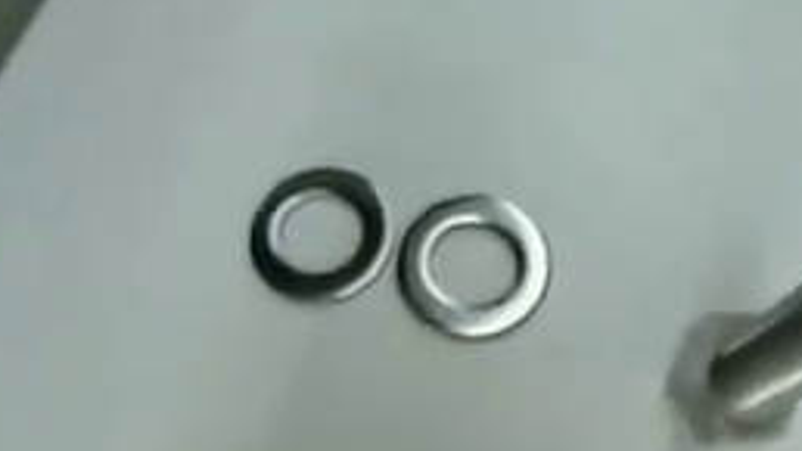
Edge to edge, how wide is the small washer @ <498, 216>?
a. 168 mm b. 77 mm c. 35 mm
c
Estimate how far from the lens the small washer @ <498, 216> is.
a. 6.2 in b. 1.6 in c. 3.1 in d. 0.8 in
a
